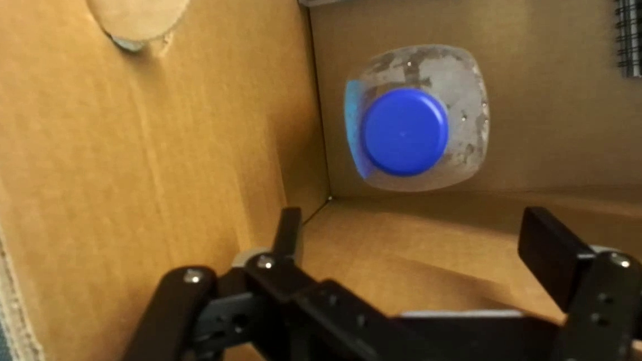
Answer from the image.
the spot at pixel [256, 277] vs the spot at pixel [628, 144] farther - The spot at pixel [628, 144]
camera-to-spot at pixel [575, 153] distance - 27.9 cm
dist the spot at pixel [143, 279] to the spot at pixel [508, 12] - 27.0 cm
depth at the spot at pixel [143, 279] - 13.5 cm
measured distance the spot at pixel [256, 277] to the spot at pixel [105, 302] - 4.7 cm
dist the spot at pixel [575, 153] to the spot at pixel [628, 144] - 3.3 cm
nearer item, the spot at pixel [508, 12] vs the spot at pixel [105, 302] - The spot at pixel [105, 302]
